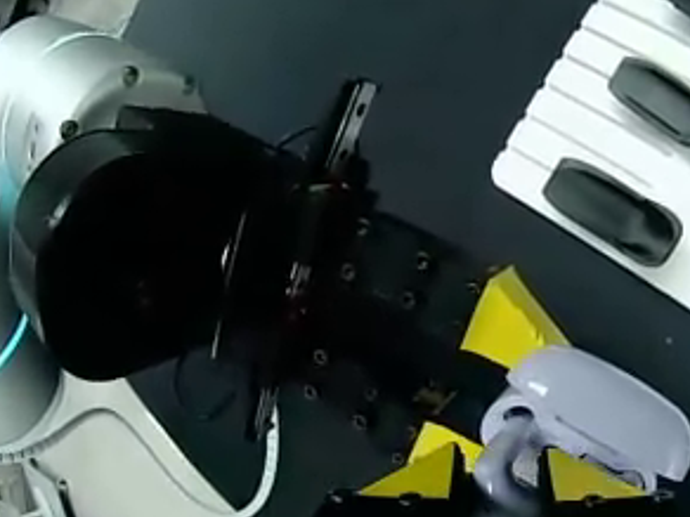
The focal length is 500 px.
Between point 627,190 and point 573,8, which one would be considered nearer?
point 627,190

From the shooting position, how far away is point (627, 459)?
0.304ft

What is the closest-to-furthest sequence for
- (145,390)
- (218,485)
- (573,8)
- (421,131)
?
1. (573,8)
2. (421,131)
3. (218,485)
4. (145,390)

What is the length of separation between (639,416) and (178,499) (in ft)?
6.755

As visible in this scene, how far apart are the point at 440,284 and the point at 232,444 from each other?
0.338 meters

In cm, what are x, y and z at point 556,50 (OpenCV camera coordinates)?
(11.2, -11.9, 24.4)

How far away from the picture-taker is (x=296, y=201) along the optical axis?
15.0cm

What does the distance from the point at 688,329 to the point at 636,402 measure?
15.3 cm

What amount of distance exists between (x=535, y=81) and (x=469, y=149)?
0.181 ft

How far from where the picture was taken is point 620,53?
0.216 m

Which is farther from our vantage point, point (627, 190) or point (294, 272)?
point (627, 190)

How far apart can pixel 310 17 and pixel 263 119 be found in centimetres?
8.4

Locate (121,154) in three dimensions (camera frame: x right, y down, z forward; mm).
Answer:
(-60, -26, 120)

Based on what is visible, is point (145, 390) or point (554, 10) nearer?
point (554, 10)

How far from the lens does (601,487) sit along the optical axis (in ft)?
0.256

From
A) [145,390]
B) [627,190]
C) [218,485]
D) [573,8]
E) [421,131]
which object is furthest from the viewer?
[145,390]

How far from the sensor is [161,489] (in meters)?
1.841

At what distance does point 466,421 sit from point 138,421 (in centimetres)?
208.5

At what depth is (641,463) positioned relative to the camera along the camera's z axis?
9.1 cm

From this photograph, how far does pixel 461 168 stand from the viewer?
0.911ft

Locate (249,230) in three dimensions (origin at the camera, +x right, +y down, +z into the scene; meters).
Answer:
(-0.031, -0.009, 0.160)

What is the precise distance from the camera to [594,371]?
3.95 inches

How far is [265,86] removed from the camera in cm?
37.1
